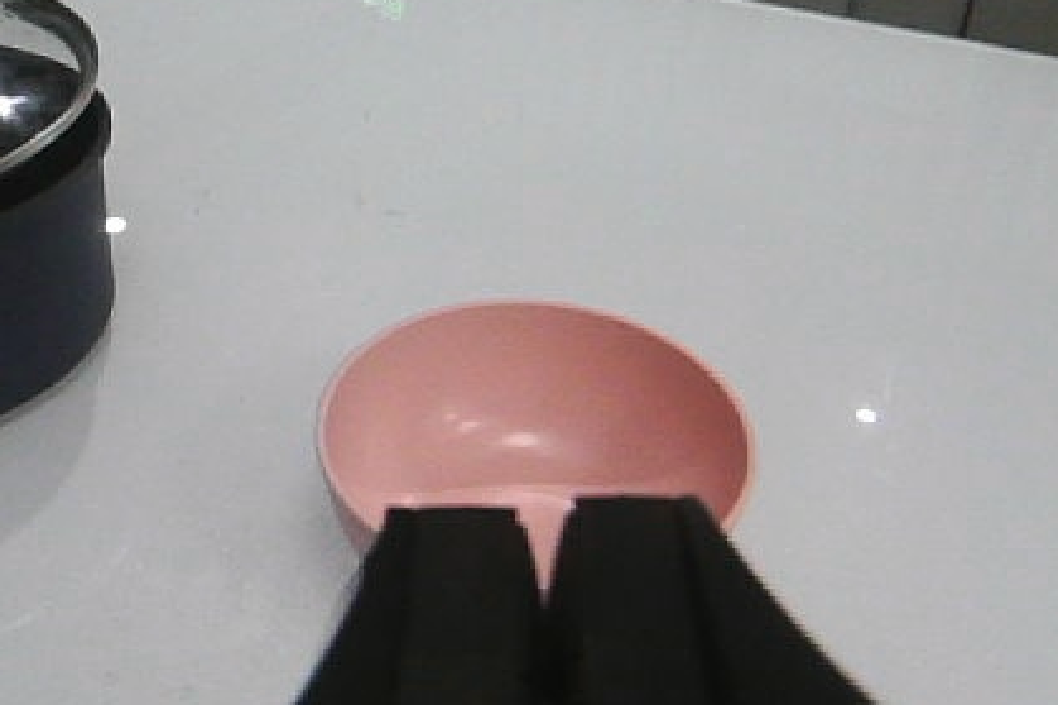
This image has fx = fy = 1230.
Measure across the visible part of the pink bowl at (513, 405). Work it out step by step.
True size ≈ 13.5 cm
Opposite edges: (319, 443), (751, 443)
Size in the image = 751 − 319 = 432 px
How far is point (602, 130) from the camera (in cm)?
69.9
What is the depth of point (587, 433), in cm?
44.6
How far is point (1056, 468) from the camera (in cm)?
47.8
